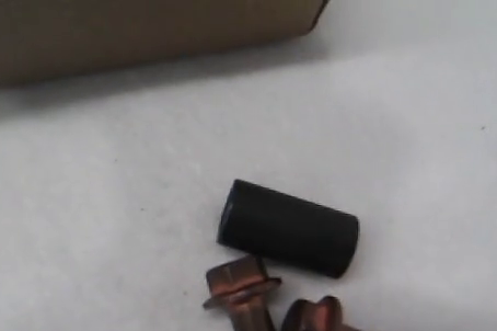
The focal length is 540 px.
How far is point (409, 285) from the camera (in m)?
0.155
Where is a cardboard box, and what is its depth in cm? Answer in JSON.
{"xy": [59, 33], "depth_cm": 11.8}
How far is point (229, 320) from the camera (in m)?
0.144
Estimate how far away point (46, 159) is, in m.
0.144
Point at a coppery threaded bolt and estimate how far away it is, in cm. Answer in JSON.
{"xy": [243, 287], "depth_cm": 13.5}
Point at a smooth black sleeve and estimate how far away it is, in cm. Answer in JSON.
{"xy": [287, 228], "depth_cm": 13.8}
